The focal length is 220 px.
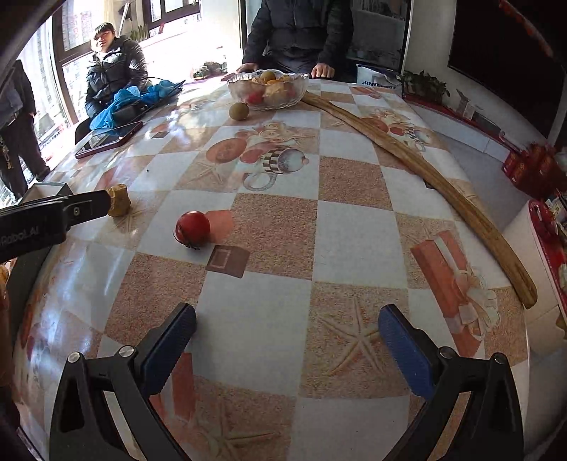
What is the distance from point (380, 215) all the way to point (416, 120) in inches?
10.23

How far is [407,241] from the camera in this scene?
14.0 cm

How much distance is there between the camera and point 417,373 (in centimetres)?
6.1

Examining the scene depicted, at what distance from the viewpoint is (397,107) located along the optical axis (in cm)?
30.6

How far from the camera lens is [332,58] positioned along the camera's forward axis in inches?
27.57

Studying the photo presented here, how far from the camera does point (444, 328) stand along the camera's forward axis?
0.333ft

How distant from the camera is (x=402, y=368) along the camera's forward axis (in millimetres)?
74

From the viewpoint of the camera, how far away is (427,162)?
0.605 feet

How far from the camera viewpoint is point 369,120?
267 millimetres

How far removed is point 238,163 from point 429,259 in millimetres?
181

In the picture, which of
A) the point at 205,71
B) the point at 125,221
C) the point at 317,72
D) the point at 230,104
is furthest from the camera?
the point at 205,71

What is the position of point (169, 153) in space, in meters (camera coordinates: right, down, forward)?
(-0.134, -0.104, 0.213)

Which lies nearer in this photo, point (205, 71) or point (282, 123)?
point (282, 123)

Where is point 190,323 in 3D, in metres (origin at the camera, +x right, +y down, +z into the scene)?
(-0.049, 0.042, 0.099)

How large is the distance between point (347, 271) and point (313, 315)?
1.36 inches

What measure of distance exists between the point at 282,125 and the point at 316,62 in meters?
0.883

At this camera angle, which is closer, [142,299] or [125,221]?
[142,299]
